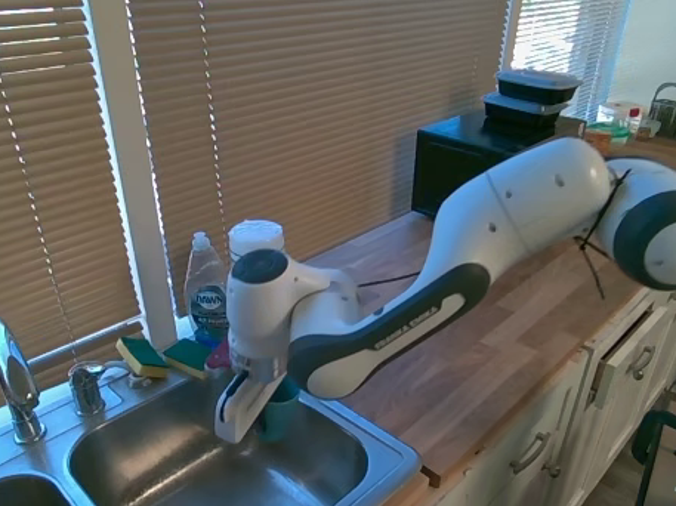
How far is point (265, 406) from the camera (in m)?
0.935
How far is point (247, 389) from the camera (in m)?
0.828
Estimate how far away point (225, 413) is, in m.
0.809
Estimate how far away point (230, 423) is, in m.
0.817
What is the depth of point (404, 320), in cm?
67.7
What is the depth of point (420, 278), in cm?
68.1
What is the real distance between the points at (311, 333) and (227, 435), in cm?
22.1
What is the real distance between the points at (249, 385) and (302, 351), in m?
0.161
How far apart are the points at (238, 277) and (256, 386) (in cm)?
18.1
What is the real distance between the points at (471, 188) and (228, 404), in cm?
41.9
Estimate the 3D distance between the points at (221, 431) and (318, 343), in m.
0.230
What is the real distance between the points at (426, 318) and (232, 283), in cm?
24.4
